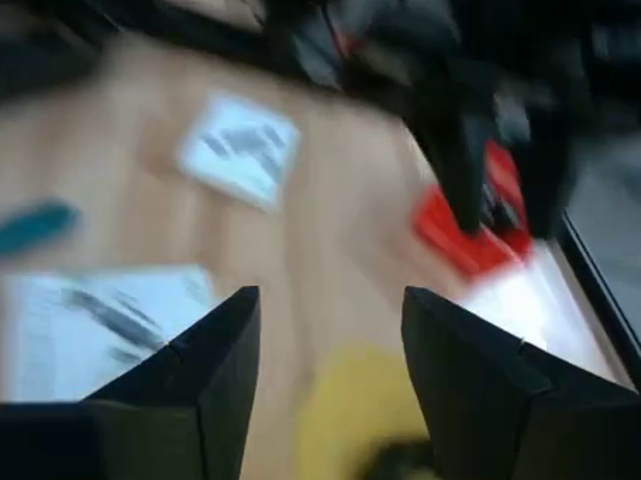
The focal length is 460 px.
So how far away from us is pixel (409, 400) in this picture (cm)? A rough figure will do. 33 centimeters
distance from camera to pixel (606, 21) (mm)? 207 millimeters
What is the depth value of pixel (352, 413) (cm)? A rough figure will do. 31 centimeters
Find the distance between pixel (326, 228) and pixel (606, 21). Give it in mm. 249 millimeters
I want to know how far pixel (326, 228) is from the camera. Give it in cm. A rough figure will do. 41 centimeters
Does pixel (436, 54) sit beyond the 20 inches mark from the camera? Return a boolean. false
